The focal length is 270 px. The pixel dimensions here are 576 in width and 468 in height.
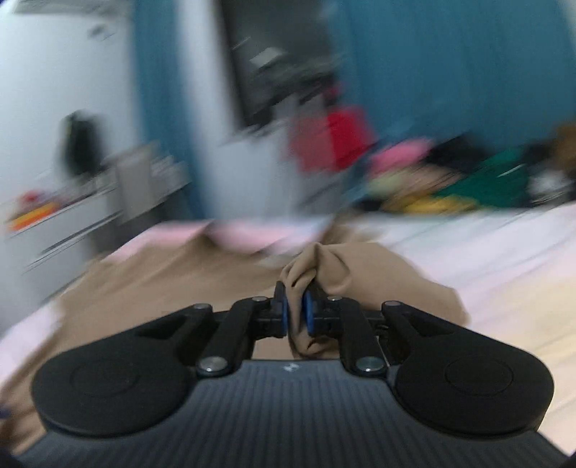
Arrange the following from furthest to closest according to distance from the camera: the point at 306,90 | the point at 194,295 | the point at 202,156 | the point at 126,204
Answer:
the point at 202,156, the point at 126,204, the point at 306,90, the point at 194,295

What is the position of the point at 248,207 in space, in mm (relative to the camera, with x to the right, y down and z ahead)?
(-292, -115, 1757)

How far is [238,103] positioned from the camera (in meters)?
1.649

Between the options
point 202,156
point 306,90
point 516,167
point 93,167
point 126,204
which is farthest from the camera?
point 202,156

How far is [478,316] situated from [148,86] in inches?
84.07

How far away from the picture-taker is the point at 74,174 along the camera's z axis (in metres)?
1.202

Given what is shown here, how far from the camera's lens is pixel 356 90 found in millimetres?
1187

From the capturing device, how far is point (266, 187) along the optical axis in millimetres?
1661

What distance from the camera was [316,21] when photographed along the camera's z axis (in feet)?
4.159

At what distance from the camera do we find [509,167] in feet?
2.347

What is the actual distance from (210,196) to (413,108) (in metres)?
1.426

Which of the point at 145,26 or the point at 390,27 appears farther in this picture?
the point at 145,26

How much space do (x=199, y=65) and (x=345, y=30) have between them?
1003 mm

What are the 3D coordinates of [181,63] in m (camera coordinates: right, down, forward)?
(-0.747, -1.079, 1.445)

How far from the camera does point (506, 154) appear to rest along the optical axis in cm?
76.8

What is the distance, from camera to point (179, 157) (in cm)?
171.5

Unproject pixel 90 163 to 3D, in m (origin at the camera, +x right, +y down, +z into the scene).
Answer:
(-1.300, -0.389, 1.324)

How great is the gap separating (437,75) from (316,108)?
66.8cm

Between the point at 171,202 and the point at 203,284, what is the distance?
1.541 metres

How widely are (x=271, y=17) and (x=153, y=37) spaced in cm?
88.4

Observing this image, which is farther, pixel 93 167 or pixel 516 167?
pixel 93 167

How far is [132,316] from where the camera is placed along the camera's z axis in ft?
0.879

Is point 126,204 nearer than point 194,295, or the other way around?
point 194,295
